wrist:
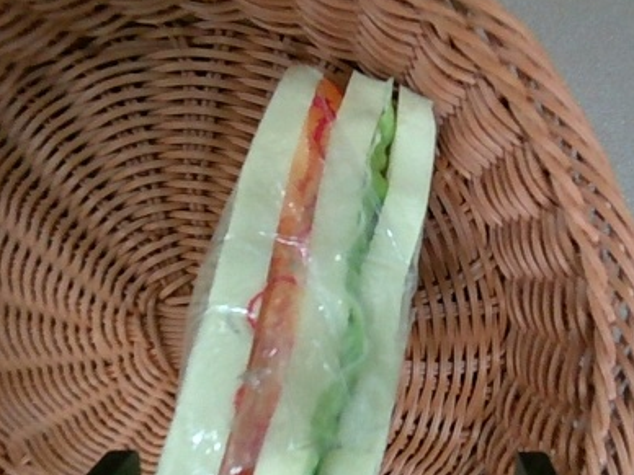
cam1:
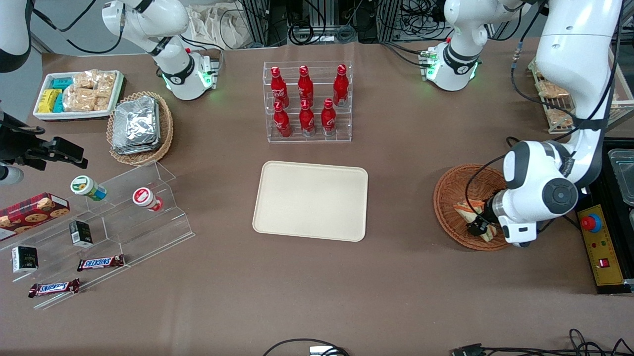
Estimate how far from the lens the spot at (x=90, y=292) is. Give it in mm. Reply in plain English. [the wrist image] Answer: Judging by eye, the spot at (x=90, y=292) is 246 millimetres from the camera.
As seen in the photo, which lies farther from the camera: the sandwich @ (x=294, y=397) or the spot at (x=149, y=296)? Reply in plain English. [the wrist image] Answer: Of the sandwich @ (x=294, y=397) and the spot at (x=149, y=296), the one sitting further away is the spot at (x=149, y=296).
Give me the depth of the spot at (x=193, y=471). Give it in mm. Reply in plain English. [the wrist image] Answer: The range from the camera to the spot at (x=193, y=471) is 130 millimetres.
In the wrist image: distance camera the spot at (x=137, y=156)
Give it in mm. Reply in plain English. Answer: The depth of the spot at (x=137, y=156) is 230 millimetres.
